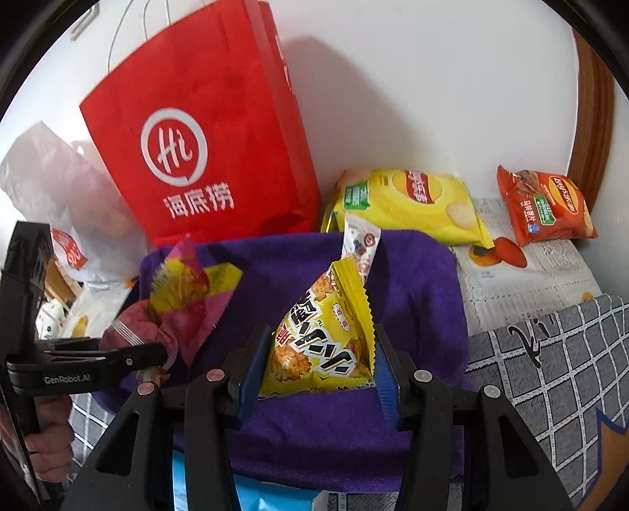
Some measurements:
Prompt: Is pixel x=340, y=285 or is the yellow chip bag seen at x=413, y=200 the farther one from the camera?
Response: the yellow chip bag seen at x=413, y=200

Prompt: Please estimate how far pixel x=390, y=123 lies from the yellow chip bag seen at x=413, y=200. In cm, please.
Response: 10.5 centimetres

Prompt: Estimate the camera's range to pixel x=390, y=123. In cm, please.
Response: 24.6 centimetres

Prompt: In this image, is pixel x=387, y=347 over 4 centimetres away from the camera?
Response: yes

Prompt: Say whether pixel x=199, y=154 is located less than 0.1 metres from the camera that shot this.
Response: no

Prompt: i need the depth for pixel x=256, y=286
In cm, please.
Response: 23.4 centimetres

